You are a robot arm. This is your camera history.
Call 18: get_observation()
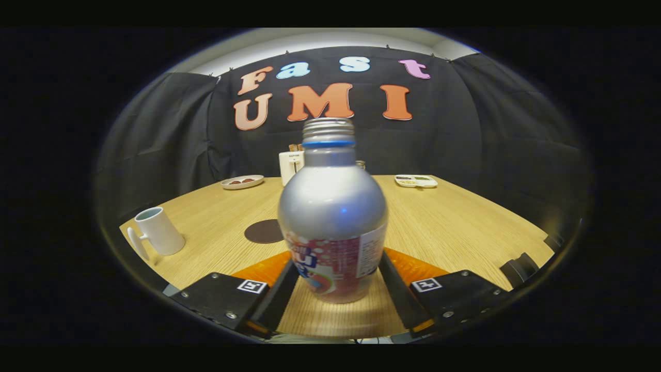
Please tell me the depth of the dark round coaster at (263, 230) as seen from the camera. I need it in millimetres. The camera is 322 mm from the dark round coaster at (263, 230).
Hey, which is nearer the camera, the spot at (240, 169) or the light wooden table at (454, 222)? Pretty sure it's the light wooden table at (454, 222).
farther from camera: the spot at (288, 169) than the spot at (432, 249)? Yes
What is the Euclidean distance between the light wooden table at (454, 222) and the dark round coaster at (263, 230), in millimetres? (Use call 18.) About 446 mm.
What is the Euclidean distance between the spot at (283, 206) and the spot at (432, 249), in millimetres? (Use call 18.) Somewhere around 273 mm.
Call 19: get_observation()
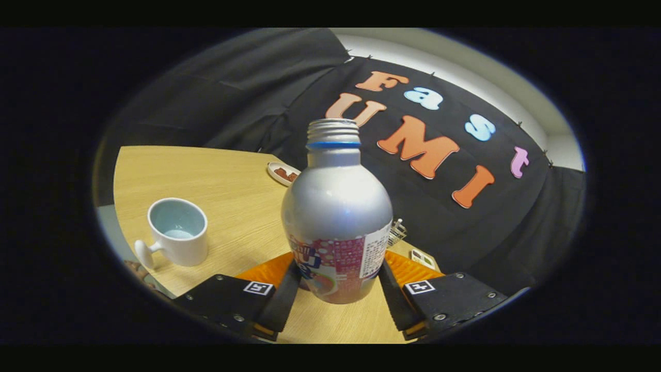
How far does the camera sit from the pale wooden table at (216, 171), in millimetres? The depth is 416 mm.
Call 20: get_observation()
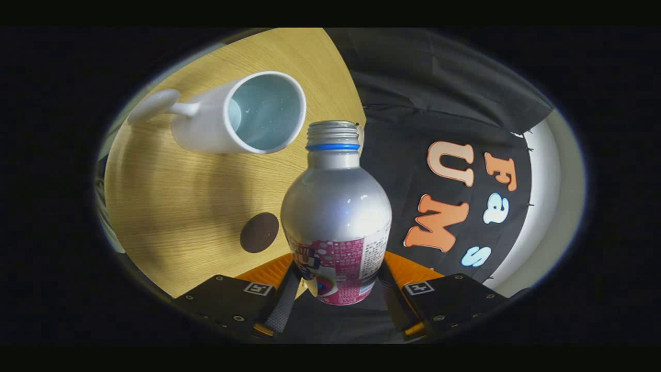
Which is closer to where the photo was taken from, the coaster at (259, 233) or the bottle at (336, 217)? The nearer one is the bottle.
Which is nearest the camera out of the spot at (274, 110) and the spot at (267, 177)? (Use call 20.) It's the spot at (274, 110).
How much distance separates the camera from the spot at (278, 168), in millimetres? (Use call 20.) Roughly 311 mm.
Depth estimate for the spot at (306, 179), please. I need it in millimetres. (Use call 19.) Roughly 90 mm from the viewpoint.
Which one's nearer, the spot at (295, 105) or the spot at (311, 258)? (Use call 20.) Pretty sure it's the spot at (311, 258).
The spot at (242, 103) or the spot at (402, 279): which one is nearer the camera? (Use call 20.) The spot at (402, 279) is closer.
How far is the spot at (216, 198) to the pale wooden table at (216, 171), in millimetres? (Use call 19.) Around 155 mm, point to point.
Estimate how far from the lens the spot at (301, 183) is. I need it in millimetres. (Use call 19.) The camera is 91 mm from the spot at (301, 183).
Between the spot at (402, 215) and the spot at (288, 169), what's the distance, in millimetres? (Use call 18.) It comes to 475 mm.
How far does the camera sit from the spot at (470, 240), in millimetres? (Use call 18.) About 236 mm.
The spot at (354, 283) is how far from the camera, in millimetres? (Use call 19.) 100 mm from the camera.
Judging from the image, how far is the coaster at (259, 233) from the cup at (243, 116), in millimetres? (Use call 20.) It's about 242 mm.
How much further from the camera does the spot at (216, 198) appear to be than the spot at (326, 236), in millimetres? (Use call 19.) My estimate is 242 mm.
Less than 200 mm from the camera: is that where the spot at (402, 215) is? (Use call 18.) No
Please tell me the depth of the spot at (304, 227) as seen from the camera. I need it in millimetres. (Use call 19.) 82 mm from the camera.
